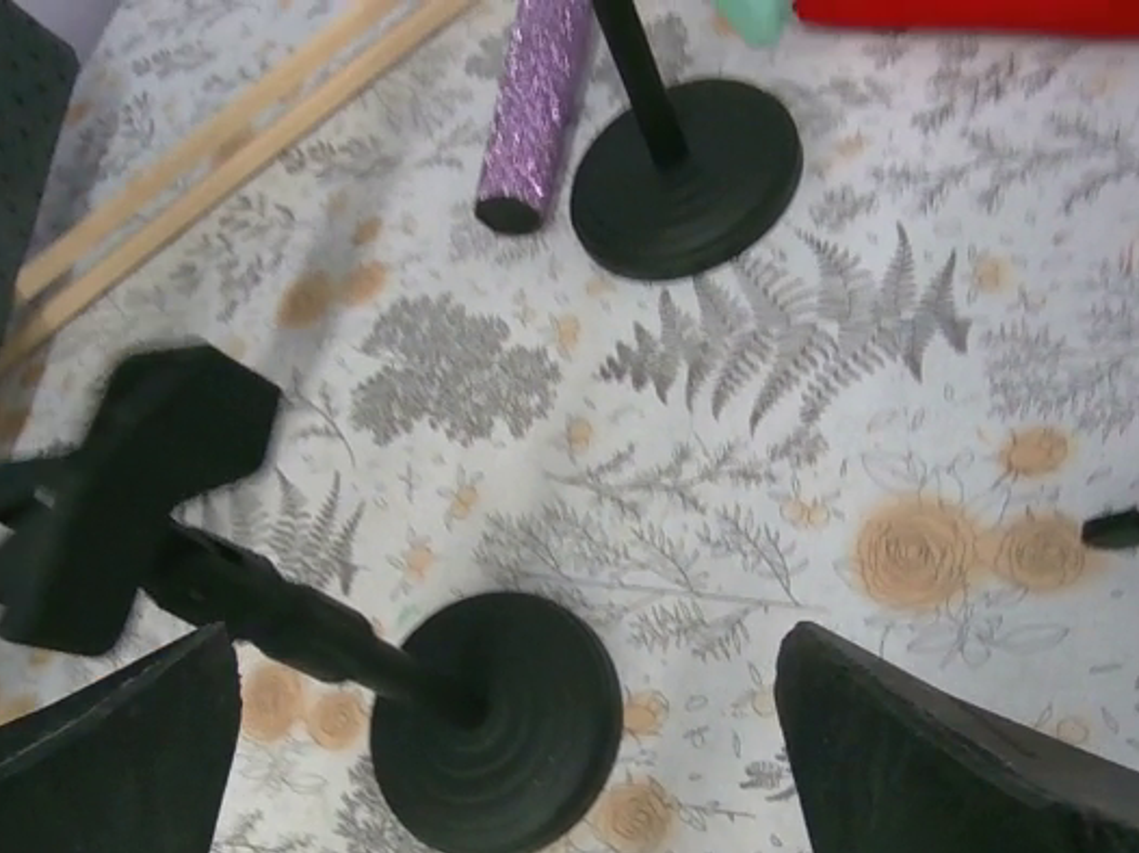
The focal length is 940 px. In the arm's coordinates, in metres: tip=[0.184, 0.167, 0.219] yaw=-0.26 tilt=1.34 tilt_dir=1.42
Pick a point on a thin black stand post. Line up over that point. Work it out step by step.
Thin black stand post: at (689, 167)
Where the gripper would land: (780, 819)
Offset right in the picture ~ -0.002 m
Offset up in the picture ~ 0.289 m
Picture right, in the arm's axes = (cos(yaw), sin(yaw)) = (cos(-0.26), sin(-0.26)) = (0.966, -0.257)
Picture up, in the arm's axes = (-sin(yaw), cos(yaw)) = (0.257, 0.966)
Move = offset right * picture right + offset up * picture up = -0.002 * (0.966, -0.257) + 0.289 * (0.257, 0.966) = (0.072, 0.280) m
New position = tip + move = (0.184, 0.167) + (0.072, 0.280) = (0.256, 0.447) m
Distance to move = sqrt(0.072**2 + 0.280**2) = 0.289 m
Lined up before the move (within 0.02 m)? 0.289 >= 0.02, so no
